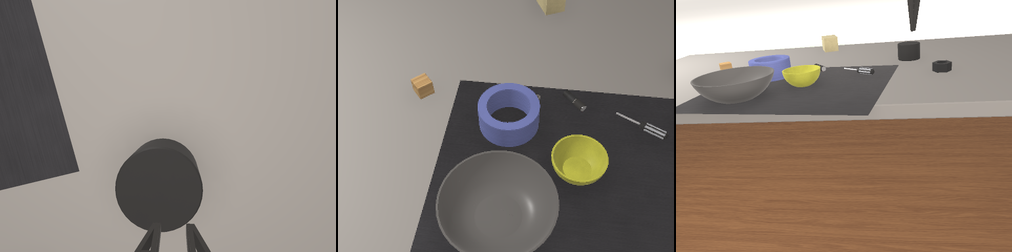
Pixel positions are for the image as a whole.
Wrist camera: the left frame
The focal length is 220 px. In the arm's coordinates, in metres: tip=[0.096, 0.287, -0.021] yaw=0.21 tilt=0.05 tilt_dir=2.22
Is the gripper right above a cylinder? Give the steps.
Cylinder: at (159, 185)
Where the gripper would land: (174, 204)
Gap right in the picture ≈ -0.010 m
Gap up in the picture ≈ 0.013 m
Picture right, in the arm's axes = (cos(yaw), sin(yaw)) = (cos(0.21), sin(0.21)) = (0.978, 0.208)
Picture up, in the arm's axes = (-sin(yaw), cos(yaw)) = (-0.208, 0.978)
Move = gap right * picture right + gap up * picture up = -0.010 * (0.978, 0.208) + 0.013 * (-0.208, 0.978) = (-0.012, 0.011) m
Goal = tip + move = (0.096, 0.287) + (-0.012, 0.011) = (0.084, 0.298) m
Length of the move = sqrt((-0.012)^2 + 0.011^2) = 0.016 m
Lined up (within 0.02 m)? 0.016 < 0.02, so yes
